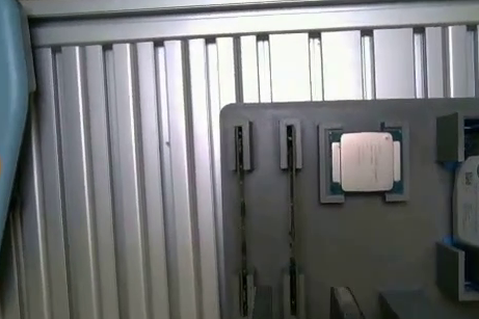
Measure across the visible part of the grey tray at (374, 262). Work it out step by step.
Real size ≈ 17.1 cm
Edges: (223, 229), (450, 228)
Apparent size = √((450 − 223)² + (229 − 228)²) = 227 px
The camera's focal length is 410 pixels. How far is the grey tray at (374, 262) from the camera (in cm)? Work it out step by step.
Depth = focal length × real size / apparent size = 410 × 17.1 / 227 = 30.9 cm
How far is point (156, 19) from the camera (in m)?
0.315
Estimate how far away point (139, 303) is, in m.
0.320
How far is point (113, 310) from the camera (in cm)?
32.0
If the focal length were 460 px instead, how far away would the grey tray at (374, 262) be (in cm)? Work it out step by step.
Depth = focal length × real size / apparent size = 460 × 17.1 / 227 = 34.7 cm
